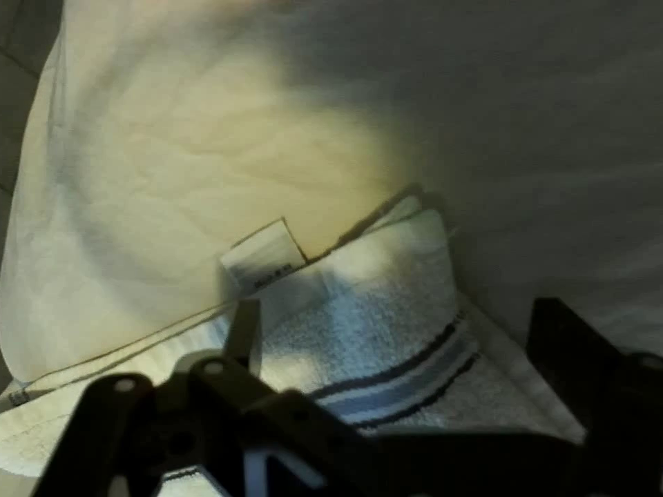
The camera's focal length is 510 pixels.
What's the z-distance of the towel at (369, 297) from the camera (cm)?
17.2 cm.

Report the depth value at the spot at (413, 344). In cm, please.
17.1 cm.

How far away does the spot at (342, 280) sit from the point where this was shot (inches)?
6.8 in.

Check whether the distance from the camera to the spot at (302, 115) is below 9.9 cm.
No.

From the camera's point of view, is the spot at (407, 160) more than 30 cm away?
No.

